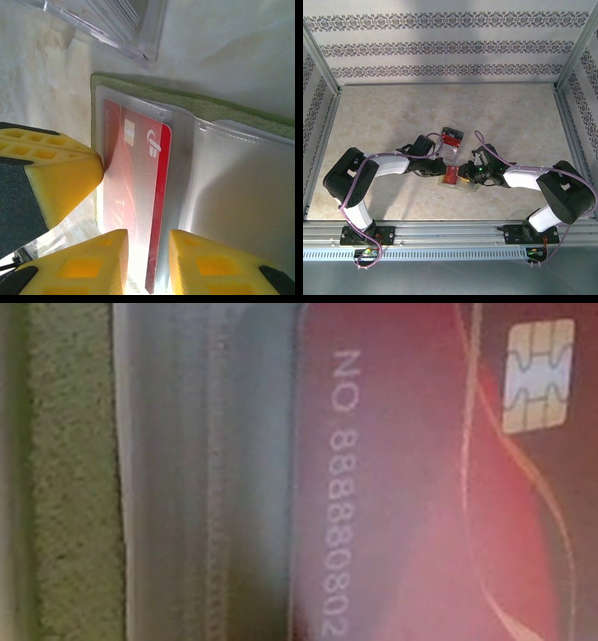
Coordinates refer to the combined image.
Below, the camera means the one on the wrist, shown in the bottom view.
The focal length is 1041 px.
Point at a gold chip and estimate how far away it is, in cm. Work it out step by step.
Location: (538, 378)
Opposite edges: (533, 430), (542, 322)
Span in pixels = √((542 − 533)² + (430 − 322)²) = 108 px
True span ≈ 1.0 cm
Distance = focal length × true span / span in pixels = 1041 × 1.0 / 108 = 9.6 cm
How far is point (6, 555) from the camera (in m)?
0.082
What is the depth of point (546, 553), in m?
0.104
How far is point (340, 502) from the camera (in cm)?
8.8
